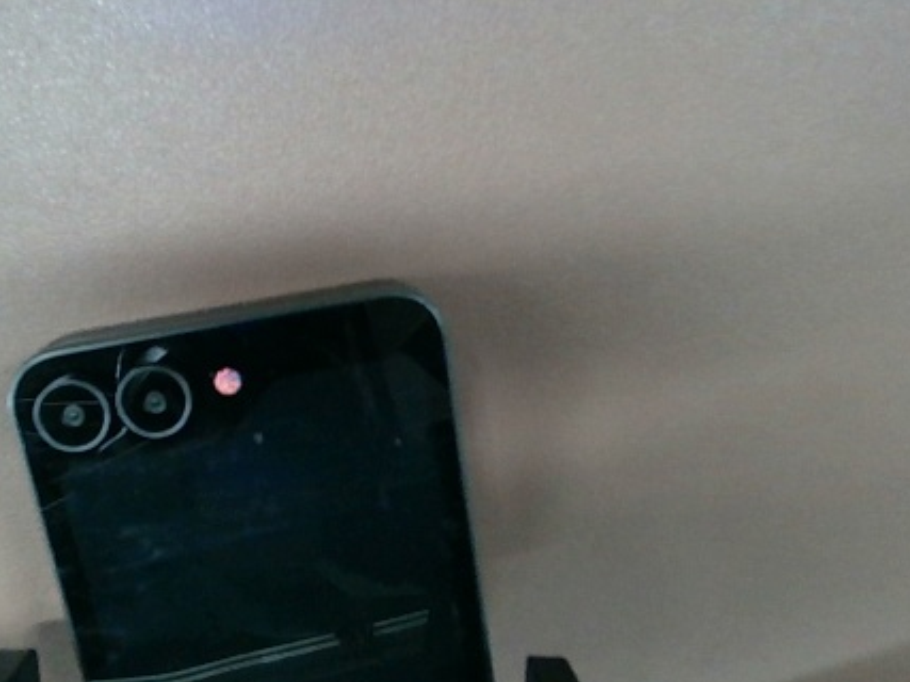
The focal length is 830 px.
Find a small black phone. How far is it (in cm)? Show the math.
Position in the image: (246, 469)
Endpoints: (56, 570), (463, 490)
Apparent size = √((463 − 56)² + (570 − 490)²) = 415 px
Physical size ≈ 6.9 cm
Distance from the camera = focal length × physical size / apparent size = 830 × 6.9 / 415 = 13.8 cm
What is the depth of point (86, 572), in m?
0.137
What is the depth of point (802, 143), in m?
0.147
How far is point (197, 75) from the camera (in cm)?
13.7
